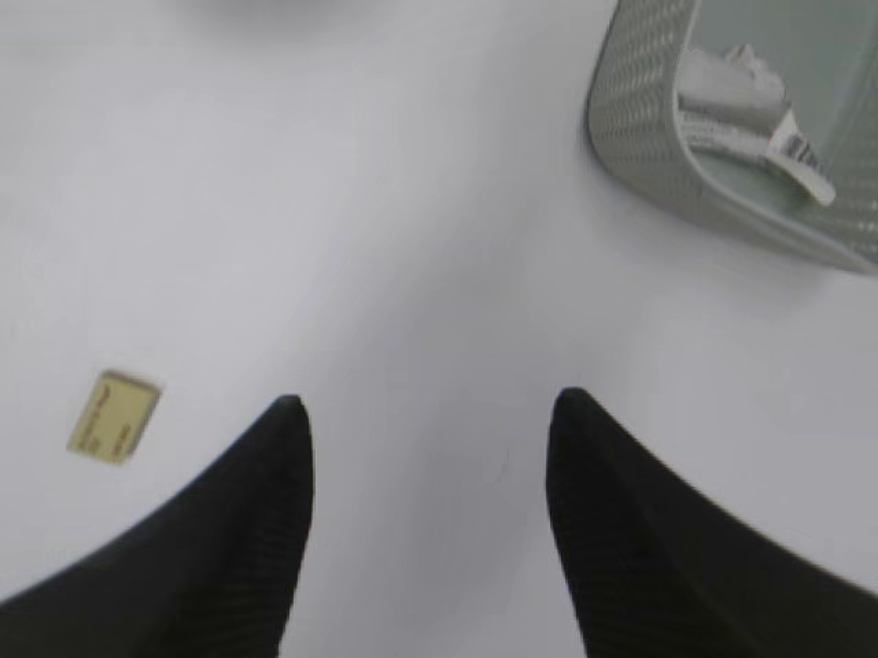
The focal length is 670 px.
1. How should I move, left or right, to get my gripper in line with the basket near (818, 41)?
right
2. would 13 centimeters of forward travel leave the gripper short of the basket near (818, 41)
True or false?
true
